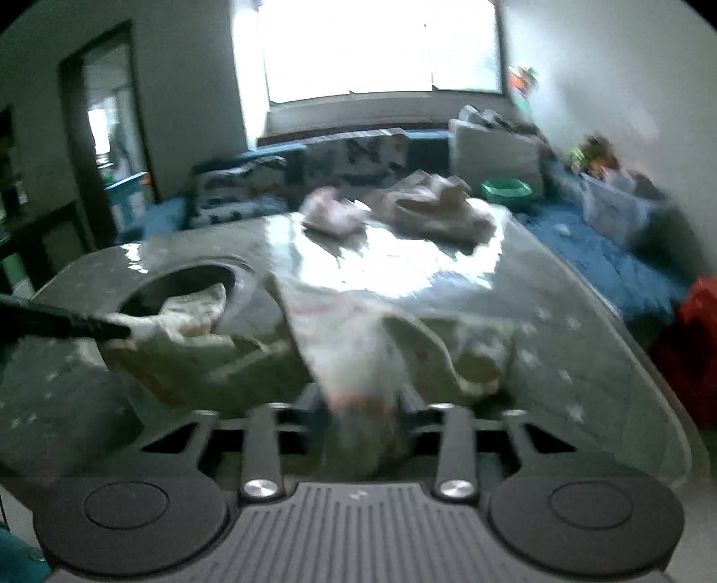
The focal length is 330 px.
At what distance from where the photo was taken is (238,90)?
169.9 cm

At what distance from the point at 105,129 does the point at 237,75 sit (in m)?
2.663

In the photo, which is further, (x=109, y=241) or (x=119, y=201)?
(x=119, y=201)

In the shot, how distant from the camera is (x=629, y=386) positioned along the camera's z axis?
0.755 feet

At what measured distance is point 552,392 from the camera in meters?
0.245

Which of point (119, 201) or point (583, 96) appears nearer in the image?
point (583, 96)

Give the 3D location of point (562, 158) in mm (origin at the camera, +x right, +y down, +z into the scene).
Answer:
(1363, -1026, 1757)

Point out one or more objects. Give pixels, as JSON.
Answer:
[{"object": "printed cloth", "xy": [359, 341]}]

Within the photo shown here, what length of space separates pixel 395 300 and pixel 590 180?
1.475 metres

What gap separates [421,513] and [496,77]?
3262mm

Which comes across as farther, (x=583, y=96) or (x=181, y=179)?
(x=181, y=179)

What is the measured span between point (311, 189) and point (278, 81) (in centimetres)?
135.2

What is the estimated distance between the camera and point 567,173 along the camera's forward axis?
154.2 centimetres

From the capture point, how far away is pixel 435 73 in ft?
7.380

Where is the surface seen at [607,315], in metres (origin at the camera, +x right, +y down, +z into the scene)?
(0.295, 0.005, 0.316)

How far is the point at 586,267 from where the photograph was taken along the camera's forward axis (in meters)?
1.000

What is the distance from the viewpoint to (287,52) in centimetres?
212.0

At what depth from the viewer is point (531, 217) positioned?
1423 millimetres
